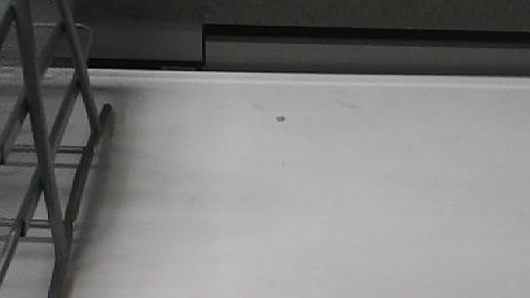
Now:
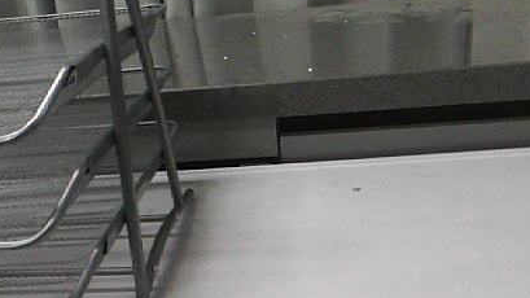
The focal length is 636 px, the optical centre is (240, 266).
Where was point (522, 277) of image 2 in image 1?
[422, 249]
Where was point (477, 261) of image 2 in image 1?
[385, 225]
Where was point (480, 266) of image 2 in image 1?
[386, 233]
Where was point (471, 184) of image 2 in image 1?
[390, 123]
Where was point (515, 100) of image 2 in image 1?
[445, 29]
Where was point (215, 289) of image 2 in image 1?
[135, 245]
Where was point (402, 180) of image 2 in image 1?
[325, 110]
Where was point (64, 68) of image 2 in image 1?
out of view
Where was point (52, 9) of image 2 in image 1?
out of view
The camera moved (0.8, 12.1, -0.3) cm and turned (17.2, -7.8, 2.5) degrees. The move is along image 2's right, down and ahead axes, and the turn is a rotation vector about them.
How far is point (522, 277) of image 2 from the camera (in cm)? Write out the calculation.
Match in image 1: (422, 249)
Lens distortion: small
Corrected for the turn = (422, 249) rotated by (-17.2, 7.8, -2.5) degrees = (533, 438)
Parallax in y = 438 - 277 = 161 px
Pixels from centre = 438 - 266 = 172 px
Depth = (focal length · move down - pixels from centre · move ahead) / parallax = (636 · 12.1 - 172 · (-0.3)) / 161 = (7695.6 - (-51.6)) / 161 = 7747.2 / 161 = 48.1 cm
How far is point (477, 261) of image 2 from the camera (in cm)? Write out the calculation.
Match in image 1: (385, 225)
Lens distortion: small
Corrected for the turn = (385, 225) rotated by (-17.2, 7.8, -2.5) degrees = (487, 413)
Parallax in y = 413 - 261 = 152 px
Pixels from centre = 413 - 266 = 147 px
Depth = (focal length · move down - pixels from centre · move ahead) / parallax = (636 · 12.1 - 147 · (-0.3)) / 152 = (7695.6 - (-44.1)) / 152 = 7739.7 / 152 = 50.9 cm
